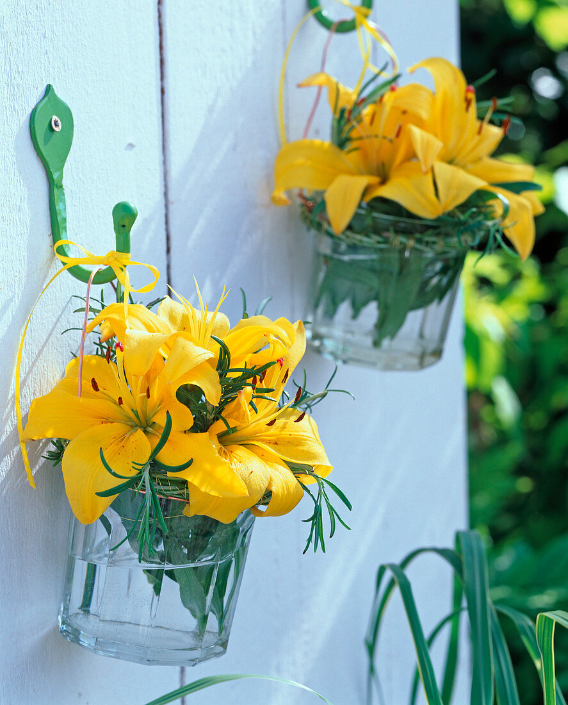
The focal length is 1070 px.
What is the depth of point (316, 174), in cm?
68.4
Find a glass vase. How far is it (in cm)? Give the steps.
Position in the image: (154, 585)
Endpoints: (62, 602), (243, 568)
Size in pixels = √((243 - 62)² + (602 - 568)²) = 184 px
True size ≈ 9.4 cm
Distance = focal length · true size / size in pixels = 1070 · 9.4 / 184 = 54.7 cm
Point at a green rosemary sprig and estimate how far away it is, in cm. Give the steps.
Position in the image: (148, 491)
Endpoints: (138, 559), (166, 411)
Size in pixels = √((166 - 138)² + (559 - 411)²) = 151 px
True size ≈ 7.0 cm
Distance = focal length · true size / size in pixels = 1070 · 7.0 / 151 = 49.6 cm
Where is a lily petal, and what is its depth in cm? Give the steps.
Position in the image: (288, 441)
Endpoints: (235, 431), (324, 452)
Size in pixels = √((324 - 235)² + (452 - 431)²) = 91 px
True size ≈ 4.7 cm
Distance = focal length · true size / size in pixels = 1070 · 4.7 / 91 = 55.3 cm
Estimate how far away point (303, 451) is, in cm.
54.8
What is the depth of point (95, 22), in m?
0.601
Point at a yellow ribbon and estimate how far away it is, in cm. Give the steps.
Position in the image: (68, 263)
Endpoints: (27, 479), (112, 250)
Size in pixels = √((112 - 27)² + (479 - 250)²) = 244 px
True size ≈ 11.9 cm
Distance = focal length · true size / size in pixels = 1070 · 11.9 / 244 = 52.2 cm
